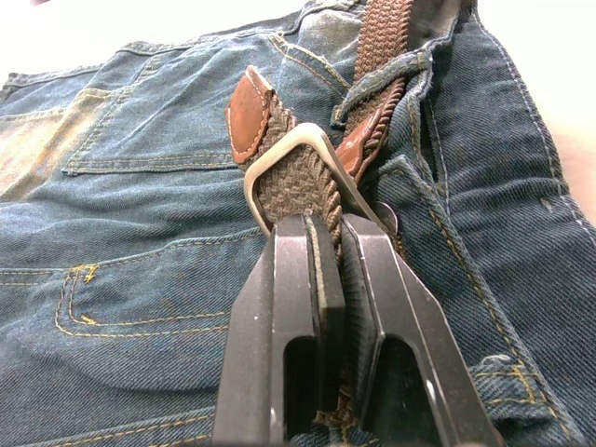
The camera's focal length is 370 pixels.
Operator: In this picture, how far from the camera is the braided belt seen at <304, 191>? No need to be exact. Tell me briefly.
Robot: From the lens, the braided belt seen at <304, 191> is about 10 centimetres away.
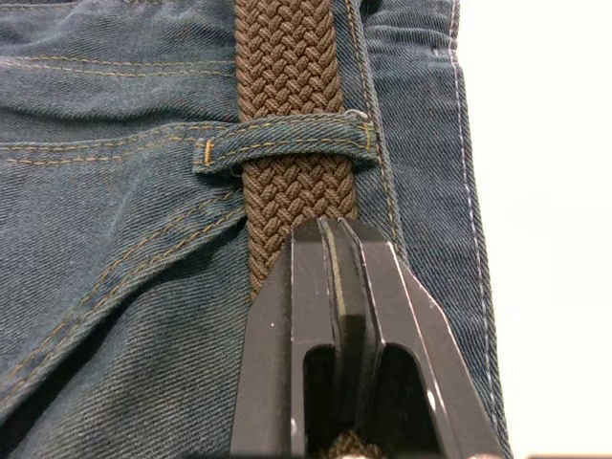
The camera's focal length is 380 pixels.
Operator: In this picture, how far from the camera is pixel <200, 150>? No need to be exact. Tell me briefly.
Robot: From the lens, pixel <200, 150> is about 11 centimetres away.
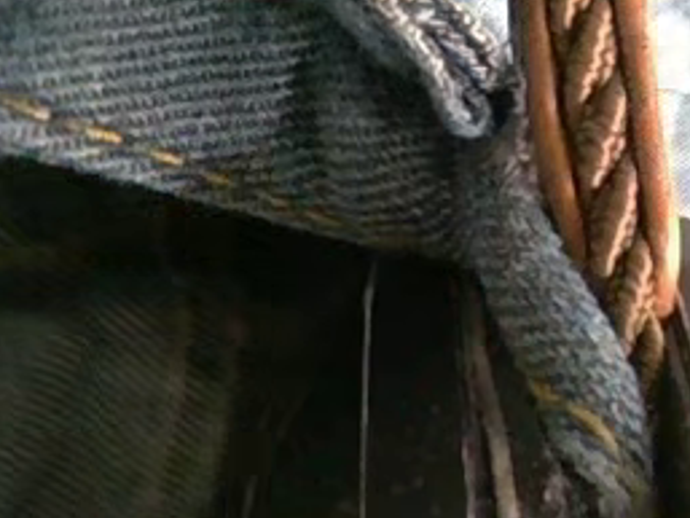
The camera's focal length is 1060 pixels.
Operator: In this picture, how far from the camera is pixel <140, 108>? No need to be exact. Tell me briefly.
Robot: From the lens, pixel <140, 108> is about 7 centimetres away.
